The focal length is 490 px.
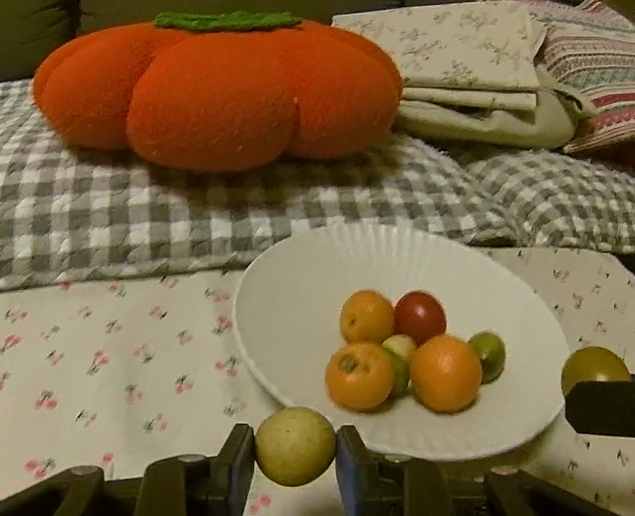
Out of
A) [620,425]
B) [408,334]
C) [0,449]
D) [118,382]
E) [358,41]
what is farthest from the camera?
[358,41]

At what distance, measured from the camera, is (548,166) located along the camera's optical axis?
55.0 centimetres

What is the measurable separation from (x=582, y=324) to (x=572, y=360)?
9.84 inches

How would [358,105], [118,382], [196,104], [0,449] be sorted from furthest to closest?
[358,105] → [196,104] → [118,382] → [0,449]

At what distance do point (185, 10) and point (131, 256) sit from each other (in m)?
0.587

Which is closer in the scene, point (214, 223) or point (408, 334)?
point (408, 334)

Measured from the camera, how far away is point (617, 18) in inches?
26.93

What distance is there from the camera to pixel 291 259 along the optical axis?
13.21 inches

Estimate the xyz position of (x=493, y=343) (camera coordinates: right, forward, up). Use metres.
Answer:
(0.106, 0.279, -0.049)

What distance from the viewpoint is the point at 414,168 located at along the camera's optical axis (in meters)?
0.477

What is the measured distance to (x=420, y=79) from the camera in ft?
1.903

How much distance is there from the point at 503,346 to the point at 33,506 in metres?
0.266

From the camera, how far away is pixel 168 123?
331 mm

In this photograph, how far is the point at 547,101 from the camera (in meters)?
0.563

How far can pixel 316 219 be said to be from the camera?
394mm

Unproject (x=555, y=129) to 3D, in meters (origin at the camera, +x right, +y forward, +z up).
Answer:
(0.308, 0.571, 0.175)

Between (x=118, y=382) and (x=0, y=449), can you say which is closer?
(x=0, y=449)

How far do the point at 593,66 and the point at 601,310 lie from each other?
402 mm

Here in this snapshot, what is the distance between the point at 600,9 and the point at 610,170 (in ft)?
1.280

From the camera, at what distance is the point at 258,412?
261 mm

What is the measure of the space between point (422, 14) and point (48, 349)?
0.672 m

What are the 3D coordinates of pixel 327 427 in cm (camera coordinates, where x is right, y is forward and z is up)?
(0.3, 14.3, -5.1)

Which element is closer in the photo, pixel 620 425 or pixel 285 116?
pixel 620 425
